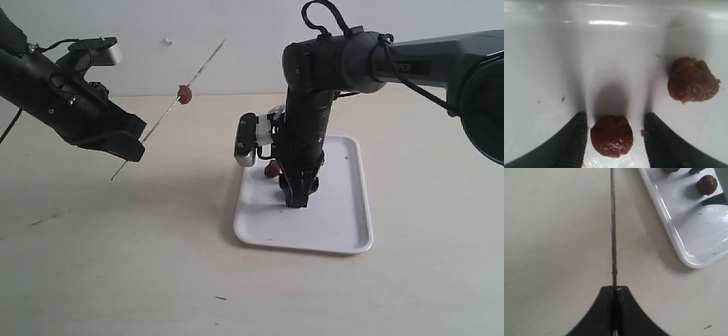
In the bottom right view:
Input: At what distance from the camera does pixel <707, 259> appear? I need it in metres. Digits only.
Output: 0.279
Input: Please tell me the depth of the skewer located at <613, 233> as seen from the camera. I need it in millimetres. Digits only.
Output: 251
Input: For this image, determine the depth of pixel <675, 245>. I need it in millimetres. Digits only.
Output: 266
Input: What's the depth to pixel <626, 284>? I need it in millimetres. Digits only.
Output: 249
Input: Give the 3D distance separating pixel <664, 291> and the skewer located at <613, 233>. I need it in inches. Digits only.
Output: 4.0
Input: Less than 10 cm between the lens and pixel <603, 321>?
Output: Yes
